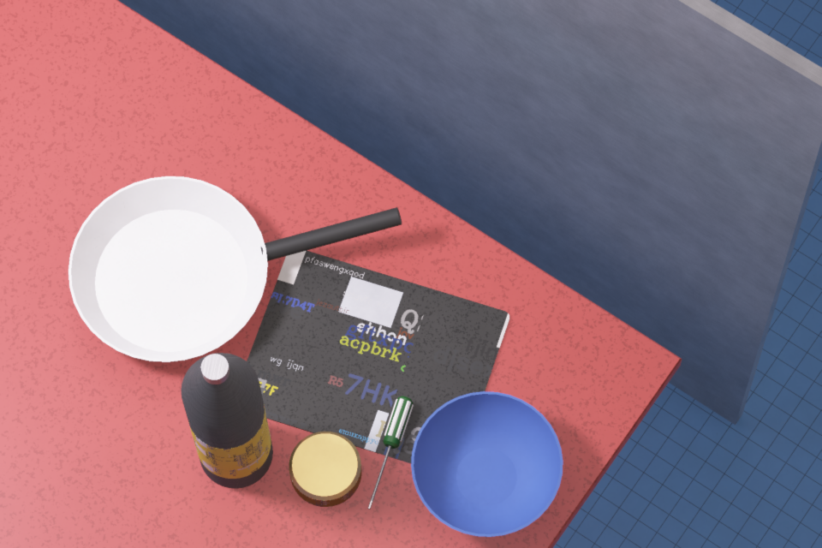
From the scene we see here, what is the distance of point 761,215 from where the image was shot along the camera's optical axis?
3508mm

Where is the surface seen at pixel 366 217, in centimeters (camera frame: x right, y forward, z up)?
(-5.4, 331.1, 6.7)

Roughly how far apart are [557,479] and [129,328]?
556 millimetres

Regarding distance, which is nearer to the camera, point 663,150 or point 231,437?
point 231,437

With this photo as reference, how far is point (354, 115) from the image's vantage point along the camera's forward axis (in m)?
4.128

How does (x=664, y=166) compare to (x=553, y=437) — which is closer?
(x=553, y=437)

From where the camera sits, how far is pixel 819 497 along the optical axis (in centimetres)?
418.1

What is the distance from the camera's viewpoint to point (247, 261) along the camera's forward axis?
3.357m

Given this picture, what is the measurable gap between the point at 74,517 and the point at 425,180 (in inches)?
43.24

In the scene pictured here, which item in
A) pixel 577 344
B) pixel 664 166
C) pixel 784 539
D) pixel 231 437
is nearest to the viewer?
pixel 231 437

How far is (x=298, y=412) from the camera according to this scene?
10.797ft

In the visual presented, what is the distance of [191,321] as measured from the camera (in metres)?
3.333

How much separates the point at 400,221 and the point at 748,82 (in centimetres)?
44.7

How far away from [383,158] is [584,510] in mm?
617

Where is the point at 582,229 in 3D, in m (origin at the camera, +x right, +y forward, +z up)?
(0.245, 3.936, 0.064)

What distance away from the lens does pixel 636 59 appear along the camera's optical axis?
10.999 ft

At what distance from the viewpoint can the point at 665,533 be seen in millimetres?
4164

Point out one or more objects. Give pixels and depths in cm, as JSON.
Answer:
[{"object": "can", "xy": [325, 468], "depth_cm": 323.1}, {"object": "bowl", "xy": [486, 464], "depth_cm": 325.9}]
